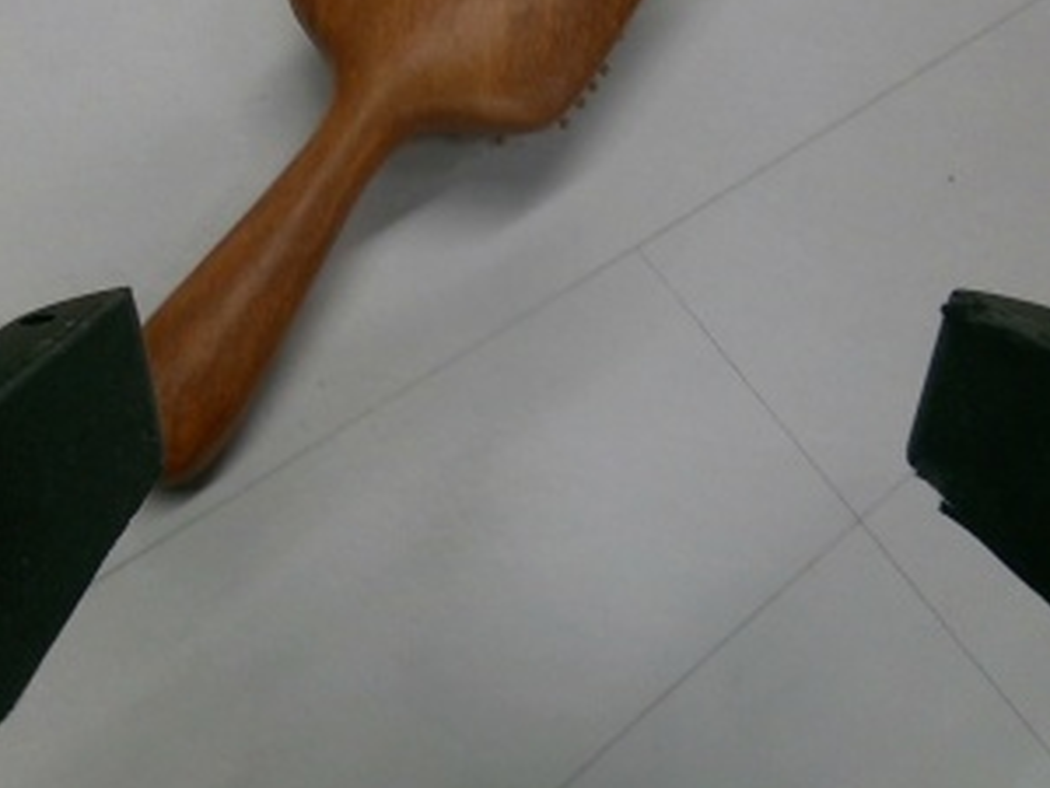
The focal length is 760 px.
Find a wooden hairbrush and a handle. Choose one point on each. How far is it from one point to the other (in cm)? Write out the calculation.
Wooden hairbrush: pixel (463, 47), depth ≈ 17.9 cm
Handle: pixel (215, 330), depth ≈ 16.6 cm
Gap in the image plane ≈ 8.7 cm
Depth gap = 17.9 − 16.6 = 1.3 cm
Straight-line distance = √(gap in the image plane² + depth gap²) = √(8.7² + 1.3²) = 8.8 cm
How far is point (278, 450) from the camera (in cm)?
17.8
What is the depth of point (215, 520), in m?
0.171
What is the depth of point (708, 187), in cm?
22.2
